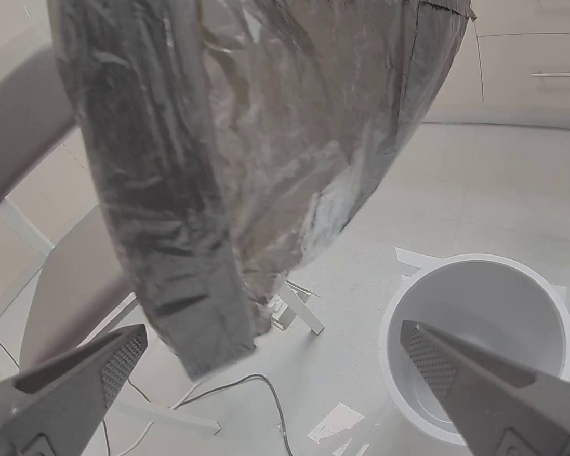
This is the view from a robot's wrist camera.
### Estimate depth: point (399, 316). No need to be exact. Tell me briefly.
Maybe 0.34m.

### Estimate depth: point (414, 388). No need to be exact. Tell me briefly.
Maybe 0.41m.

### Estimate depth: point (465, 167). No need to be exact. Tell me briefly.
Maybe 0.72m.

